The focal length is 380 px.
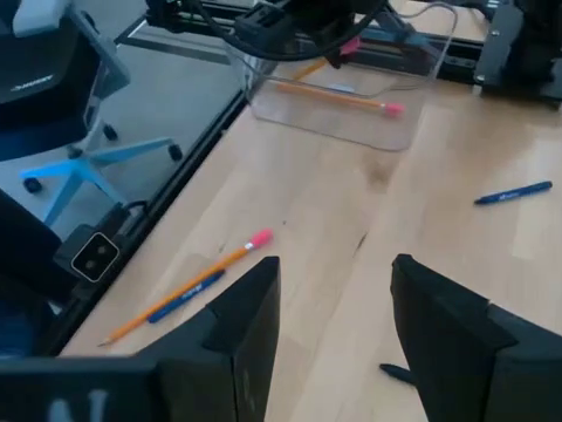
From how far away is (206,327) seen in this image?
0.217ft

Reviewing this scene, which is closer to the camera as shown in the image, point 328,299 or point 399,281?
point 399,281

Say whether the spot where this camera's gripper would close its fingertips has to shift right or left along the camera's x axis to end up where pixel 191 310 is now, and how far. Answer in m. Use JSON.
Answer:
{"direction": "left", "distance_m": 0.108}

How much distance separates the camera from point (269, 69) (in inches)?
22.66

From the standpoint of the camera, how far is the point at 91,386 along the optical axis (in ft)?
0.118

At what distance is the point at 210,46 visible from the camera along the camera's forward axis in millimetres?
2182

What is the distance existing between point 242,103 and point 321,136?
13.8 cm

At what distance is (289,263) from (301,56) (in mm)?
203

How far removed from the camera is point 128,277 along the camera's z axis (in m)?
0.428

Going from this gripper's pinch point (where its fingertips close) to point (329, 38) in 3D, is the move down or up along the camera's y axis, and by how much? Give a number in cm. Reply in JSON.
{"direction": "up", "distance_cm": 17.8}

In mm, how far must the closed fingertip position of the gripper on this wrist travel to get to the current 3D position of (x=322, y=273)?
288

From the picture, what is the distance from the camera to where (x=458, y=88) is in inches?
20.05

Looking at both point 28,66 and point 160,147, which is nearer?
point 28,66

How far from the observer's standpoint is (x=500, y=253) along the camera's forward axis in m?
0.370

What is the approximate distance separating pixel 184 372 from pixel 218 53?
228.7cm

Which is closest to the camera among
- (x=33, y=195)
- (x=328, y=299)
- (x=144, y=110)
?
(x=328, y=299)

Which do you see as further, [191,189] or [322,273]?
[191,189]

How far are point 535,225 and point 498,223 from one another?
0.122ft

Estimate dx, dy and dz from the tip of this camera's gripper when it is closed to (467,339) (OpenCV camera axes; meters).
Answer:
(0.016, 0.005, -0.043)

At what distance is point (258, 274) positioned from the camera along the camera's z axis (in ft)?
0.299

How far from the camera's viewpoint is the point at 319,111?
0.525 m

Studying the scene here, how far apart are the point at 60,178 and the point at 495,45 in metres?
1.659

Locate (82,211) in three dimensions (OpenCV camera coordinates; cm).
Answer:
(-78.9, 0.2, 156.8)

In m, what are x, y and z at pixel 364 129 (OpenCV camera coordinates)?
(0.111, -0.107, 0.494)

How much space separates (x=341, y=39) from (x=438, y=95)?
0.232 meters

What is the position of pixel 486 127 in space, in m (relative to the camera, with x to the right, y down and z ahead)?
(0.261, -0.106, 0.464)

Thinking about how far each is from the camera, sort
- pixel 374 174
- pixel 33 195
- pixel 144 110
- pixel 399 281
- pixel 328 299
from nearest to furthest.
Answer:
pixel 399 281 → pixel 328 299 → pixel 374 174 → pixel 33 195 → pixel 144 110
